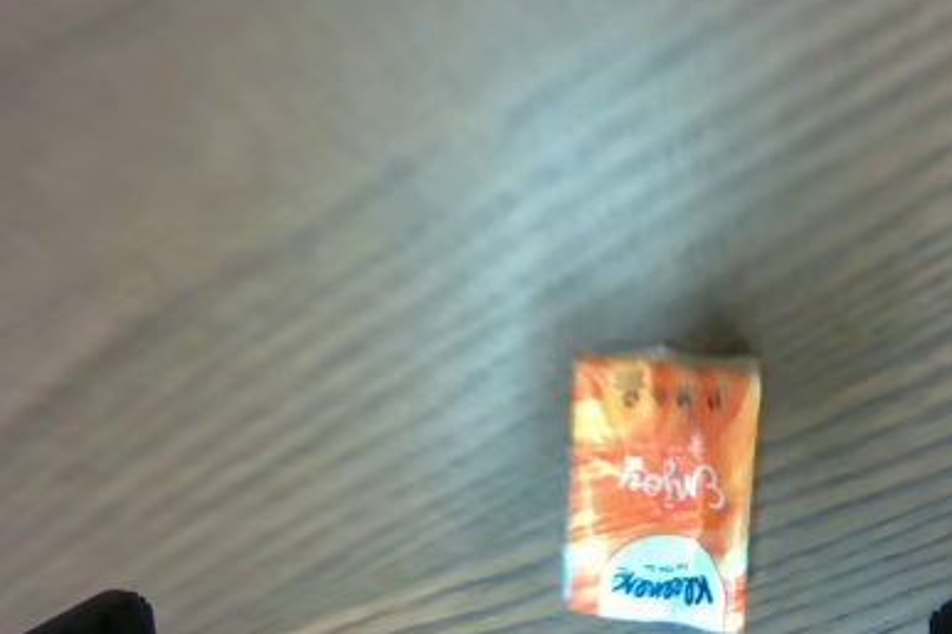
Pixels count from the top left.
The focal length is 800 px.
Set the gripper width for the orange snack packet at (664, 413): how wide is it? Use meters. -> 0.048 m
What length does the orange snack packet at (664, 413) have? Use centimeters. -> 7.4 cm
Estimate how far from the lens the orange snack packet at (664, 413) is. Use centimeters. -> 21.5 cm
